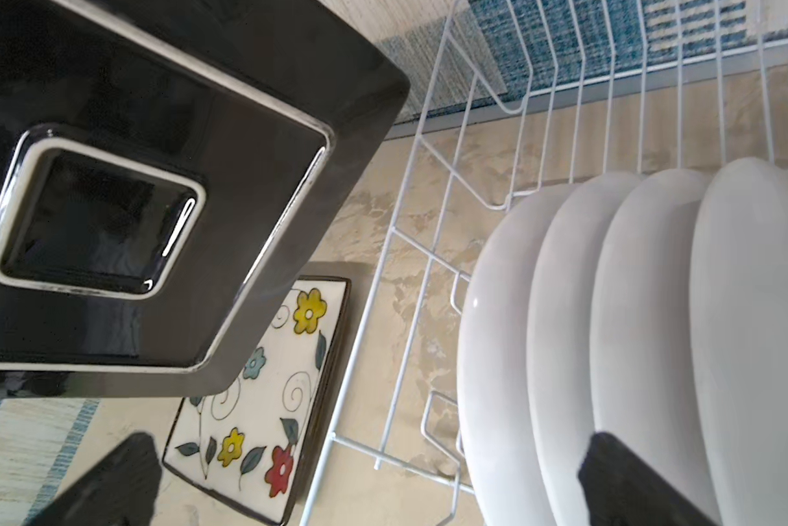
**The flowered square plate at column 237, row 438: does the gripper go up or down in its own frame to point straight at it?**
Down.

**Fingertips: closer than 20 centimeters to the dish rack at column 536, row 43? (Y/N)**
N.

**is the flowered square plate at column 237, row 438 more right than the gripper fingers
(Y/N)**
N.

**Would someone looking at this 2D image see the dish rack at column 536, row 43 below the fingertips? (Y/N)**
N.

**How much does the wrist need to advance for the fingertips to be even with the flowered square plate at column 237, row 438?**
24.6 centimeters.

